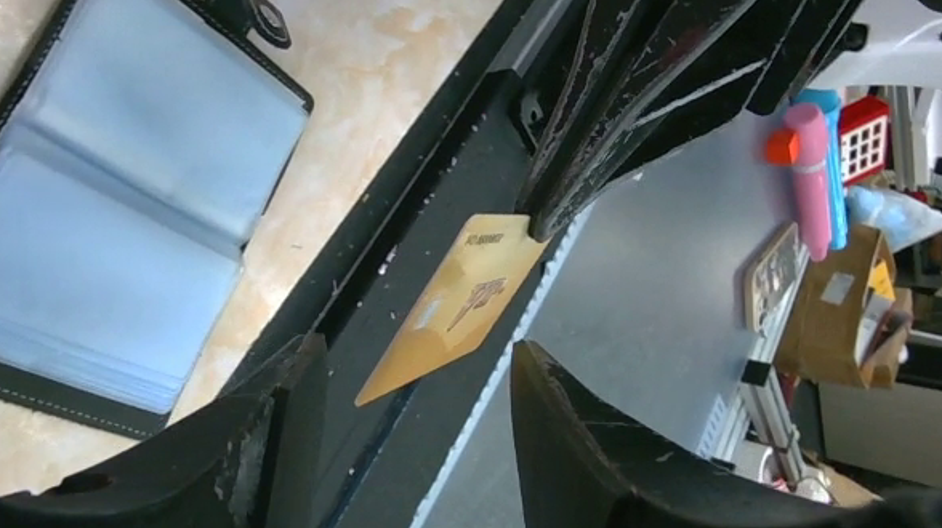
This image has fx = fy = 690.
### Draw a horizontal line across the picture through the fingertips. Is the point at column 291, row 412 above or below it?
below

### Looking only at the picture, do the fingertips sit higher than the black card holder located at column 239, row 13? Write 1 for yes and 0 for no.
0

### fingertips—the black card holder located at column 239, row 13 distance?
0.180 metres

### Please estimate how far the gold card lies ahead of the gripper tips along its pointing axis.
0.038 metres

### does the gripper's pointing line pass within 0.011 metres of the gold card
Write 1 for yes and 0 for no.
0

